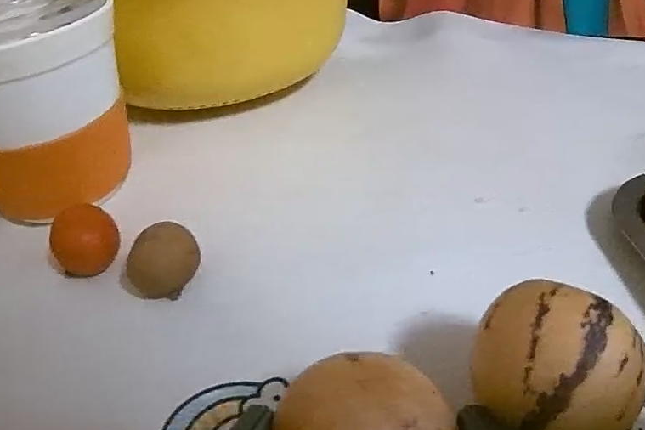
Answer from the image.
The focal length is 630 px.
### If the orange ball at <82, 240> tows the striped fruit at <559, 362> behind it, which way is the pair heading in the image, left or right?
Left

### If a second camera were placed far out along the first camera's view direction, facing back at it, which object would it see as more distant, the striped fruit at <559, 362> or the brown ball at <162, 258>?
The striped fruit

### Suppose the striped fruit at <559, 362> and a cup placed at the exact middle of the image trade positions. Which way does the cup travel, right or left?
Right

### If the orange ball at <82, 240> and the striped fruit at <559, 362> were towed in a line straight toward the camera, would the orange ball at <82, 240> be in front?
No

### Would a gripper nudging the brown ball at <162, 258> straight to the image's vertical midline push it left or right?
Right

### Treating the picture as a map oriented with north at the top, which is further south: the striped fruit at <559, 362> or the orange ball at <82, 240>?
The striped fruit

